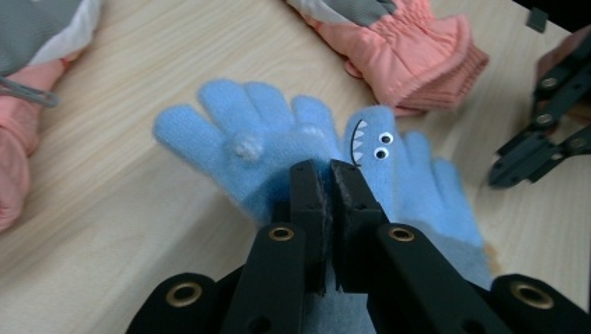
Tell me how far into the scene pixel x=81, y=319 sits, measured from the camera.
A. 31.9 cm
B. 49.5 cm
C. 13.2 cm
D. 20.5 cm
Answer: C. 13.2 cm
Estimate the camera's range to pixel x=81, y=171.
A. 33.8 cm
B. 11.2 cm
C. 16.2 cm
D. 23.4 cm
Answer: C. 16.2 cm
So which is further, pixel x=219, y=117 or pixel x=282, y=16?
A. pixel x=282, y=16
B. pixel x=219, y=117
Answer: A. pixel x=282, y=16
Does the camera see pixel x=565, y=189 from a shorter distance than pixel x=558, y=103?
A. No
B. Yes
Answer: A. No
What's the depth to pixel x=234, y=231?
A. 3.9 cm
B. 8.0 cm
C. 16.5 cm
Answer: C. 16.5 cm
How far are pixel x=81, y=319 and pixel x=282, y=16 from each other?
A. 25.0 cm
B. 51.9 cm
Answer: A. 25.0 cm
